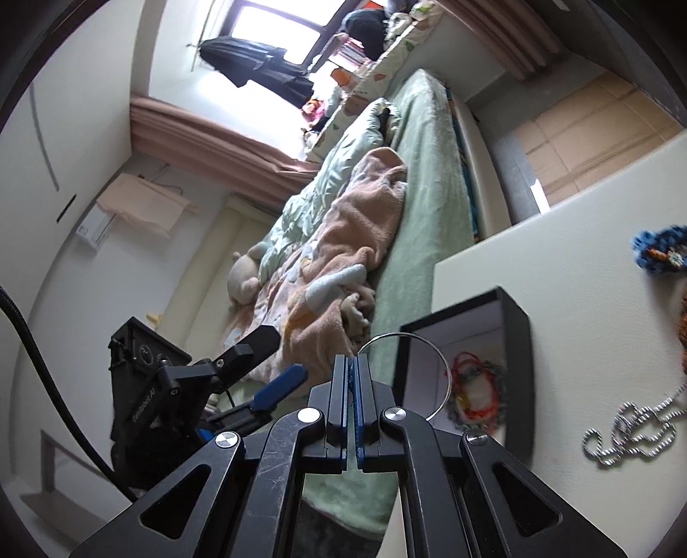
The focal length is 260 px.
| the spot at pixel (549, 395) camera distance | 14.1 cm. |
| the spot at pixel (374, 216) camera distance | 48.3 cm. |
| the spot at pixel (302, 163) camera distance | 190.5 cm. |
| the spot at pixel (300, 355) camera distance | 40.6 cm. |
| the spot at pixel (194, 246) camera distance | 206.4 cm. |
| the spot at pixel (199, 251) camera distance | 207.1 cm. |
